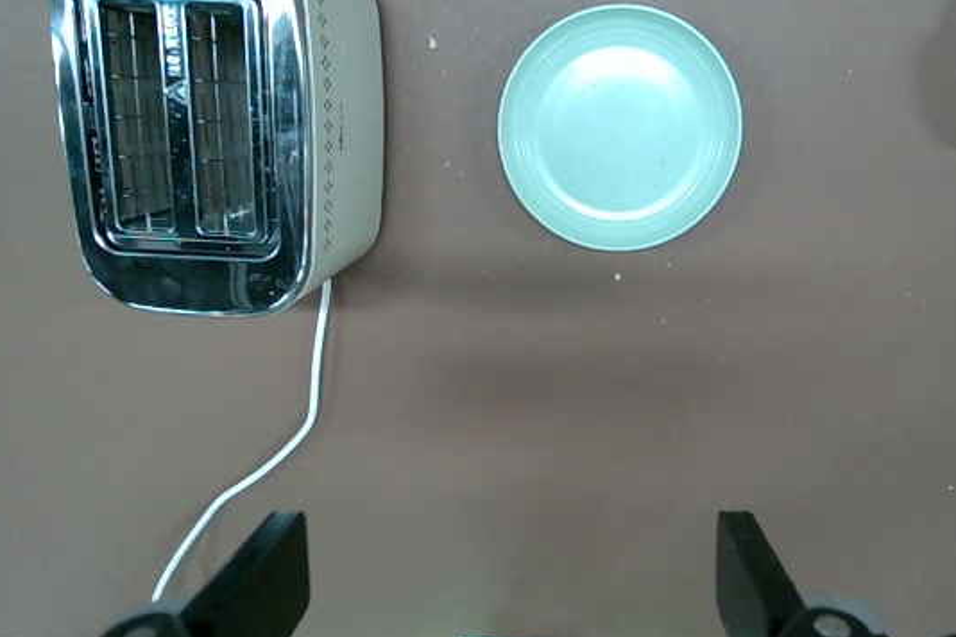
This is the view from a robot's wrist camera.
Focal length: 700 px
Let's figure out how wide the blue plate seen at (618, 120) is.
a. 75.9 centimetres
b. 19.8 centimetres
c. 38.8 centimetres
b
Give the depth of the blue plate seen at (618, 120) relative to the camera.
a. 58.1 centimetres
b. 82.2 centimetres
a
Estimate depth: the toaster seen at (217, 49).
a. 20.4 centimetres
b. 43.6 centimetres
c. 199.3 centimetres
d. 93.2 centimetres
b
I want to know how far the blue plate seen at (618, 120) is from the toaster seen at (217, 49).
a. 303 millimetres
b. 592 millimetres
a
